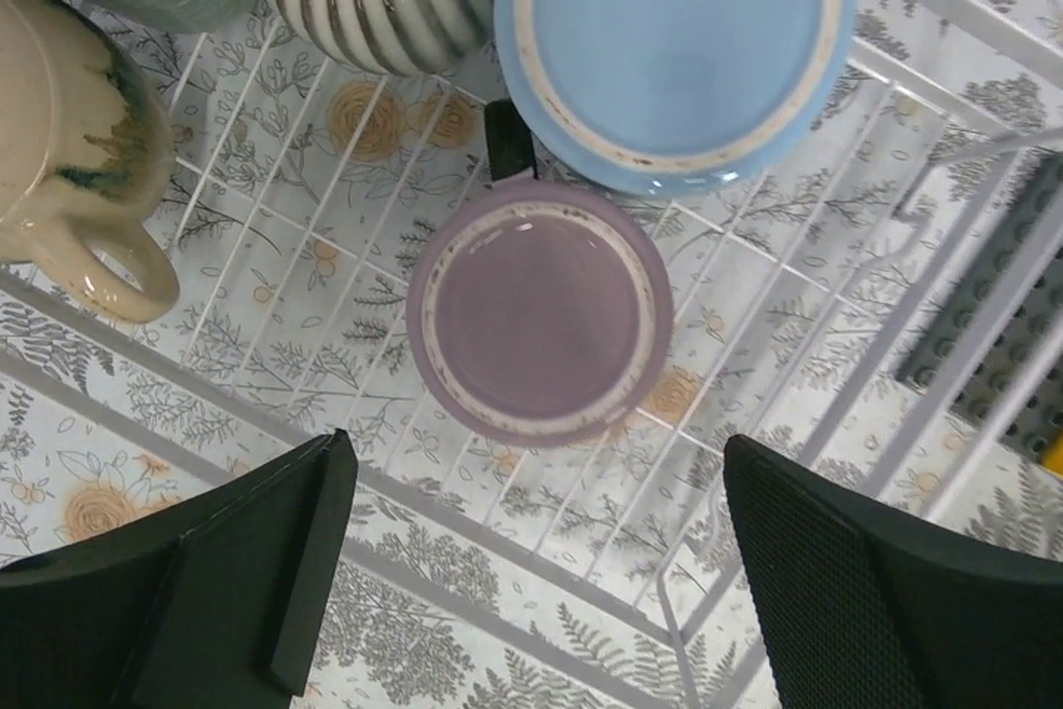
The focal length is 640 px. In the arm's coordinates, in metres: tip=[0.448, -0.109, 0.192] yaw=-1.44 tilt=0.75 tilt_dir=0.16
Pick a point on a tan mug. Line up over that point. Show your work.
Tan mug: pixel (43, 133)
Going straight down, the gripper lands at: (541, 403)
Gap right in the image ~ -0.163 m
Gap up in the image ~ 0.085 m
Image right, in the arm's axes = (cos(yaw), sin(yaw)) = (cos(-1.44), sin(-1.44)) = (0.130, -0.991)
Image up, in the arm's axes = (-sin(yaw), cos(yaw)) = (0.991, 0.130)
Move = gap right * image right + gap up * image up = -0.163 * (0.130, -0.991) + 0.085 * (0.991, 0.130) = (0.063, 0.173) m
New position = tip + move = (0.448, -0.109) + (0.063, 0.173) = (0.511, 0.064) m
Distance to move = sqrt(0.063**2 + 0.173**2) = 0.184 m
Lined up before the move (within 0.02 m)? 0.184 >= 0.02, so no
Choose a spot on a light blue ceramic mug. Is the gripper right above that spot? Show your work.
Light blue ceramic mug: pixel (669, 89)
Going straight down, the gripper lands at: (541, 403)
Gap right in the image ~ 0.036 m
Gap up in the image ~ 0.091 m
Image right, in the arm's axes = (cos(yaw), sin(yaw)) = (cos(-1.44), sin(-1.44)) = (0.130, -0.991)
Image up, in the arm's axes = (-sin(yaw), cos(yaw)) = (0.991, 0.130)
Move = gap right * image right + gap up * image up = 0.036 * (0.130, -0.991) + 0.091 * (0.991, 0.130) = (0.095, -0.024) m
New position = tip + move = (0.448, -0.109) + (0.095, -0.024) = (0.543, -0.133) m
Distance to move = sqrt(0.095**2 + (-0.024)**2) = 0.098 m
Lined up (within 0.02 m)? 0.098 >= 0.02, so no
